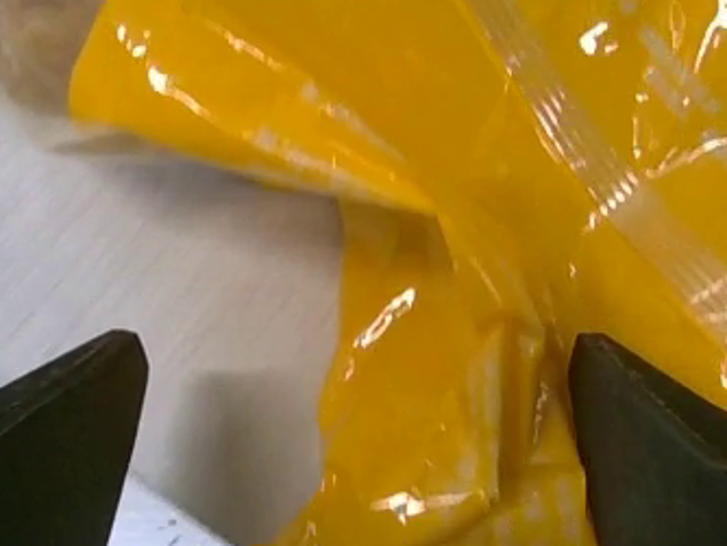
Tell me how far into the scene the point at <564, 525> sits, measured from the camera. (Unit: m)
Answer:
about 0.142 meters
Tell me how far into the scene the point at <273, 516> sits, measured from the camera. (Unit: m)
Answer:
about 0.162 meters
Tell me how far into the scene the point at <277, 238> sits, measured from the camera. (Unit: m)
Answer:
about 0.188 meters
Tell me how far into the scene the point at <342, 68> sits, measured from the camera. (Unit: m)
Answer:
about 0.150 meters
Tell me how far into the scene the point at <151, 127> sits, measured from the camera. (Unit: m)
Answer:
about 0.146 meters
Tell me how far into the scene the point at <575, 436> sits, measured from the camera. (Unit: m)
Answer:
about 0.149 meters
